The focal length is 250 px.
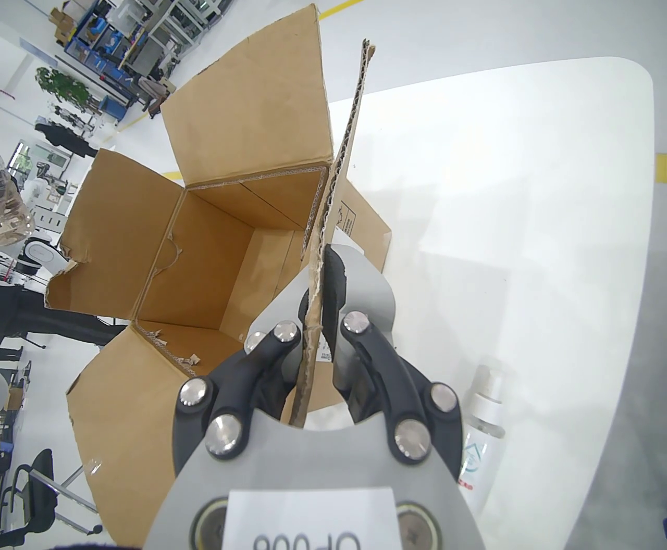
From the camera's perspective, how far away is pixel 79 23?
147.61 inches

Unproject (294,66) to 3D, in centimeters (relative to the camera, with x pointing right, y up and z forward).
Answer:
(-2.7, 17.2, 20.9)

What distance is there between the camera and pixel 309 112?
0.217m

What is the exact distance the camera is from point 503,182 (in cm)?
28.8

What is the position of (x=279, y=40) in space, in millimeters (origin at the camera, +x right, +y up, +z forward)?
(-41, 196, 209)

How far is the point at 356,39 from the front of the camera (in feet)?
5.261

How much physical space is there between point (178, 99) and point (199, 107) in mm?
54

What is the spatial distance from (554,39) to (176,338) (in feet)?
5.409

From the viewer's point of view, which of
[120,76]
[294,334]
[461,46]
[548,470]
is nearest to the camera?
[294,334]

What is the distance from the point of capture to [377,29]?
60.11 inches

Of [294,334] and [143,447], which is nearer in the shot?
[294,334]

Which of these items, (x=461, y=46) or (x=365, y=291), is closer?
(x=365, y=291)

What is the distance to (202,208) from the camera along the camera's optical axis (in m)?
0.409

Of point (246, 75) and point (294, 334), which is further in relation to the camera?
point (246, 75)

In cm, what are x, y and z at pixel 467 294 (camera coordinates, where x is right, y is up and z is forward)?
(15.9, -3.3, 27.7)

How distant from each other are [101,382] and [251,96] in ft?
1.203

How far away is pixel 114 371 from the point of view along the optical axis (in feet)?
0.941

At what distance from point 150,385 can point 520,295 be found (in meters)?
0.392

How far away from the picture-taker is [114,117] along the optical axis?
4951 mm

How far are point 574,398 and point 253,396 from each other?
0.286 metres

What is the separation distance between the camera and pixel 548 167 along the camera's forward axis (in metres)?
0.265

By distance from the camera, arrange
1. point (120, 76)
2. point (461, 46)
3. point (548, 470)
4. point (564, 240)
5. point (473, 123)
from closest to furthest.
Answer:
point (548, 470) < point (564, 240) < point (473, 123) < point (461, 46) < point (120, 76)

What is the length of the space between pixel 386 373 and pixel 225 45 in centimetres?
426.6
